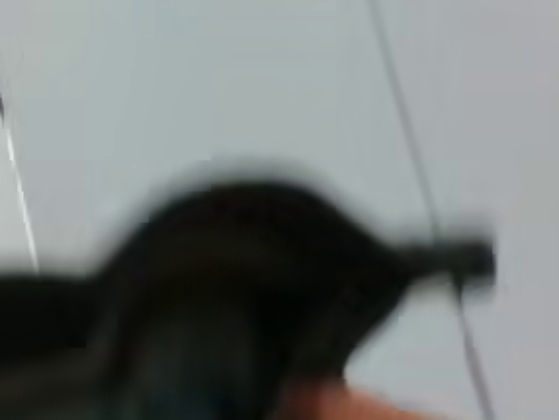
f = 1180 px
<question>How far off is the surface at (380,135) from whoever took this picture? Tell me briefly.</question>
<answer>It's 27.0 in away.</answer>
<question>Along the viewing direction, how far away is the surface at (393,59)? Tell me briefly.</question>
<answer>I'd say 26.5 in.</answer>
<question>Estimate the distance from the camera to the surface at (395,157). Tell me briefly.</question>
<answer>Its depth is about 26.8 in.</answer>
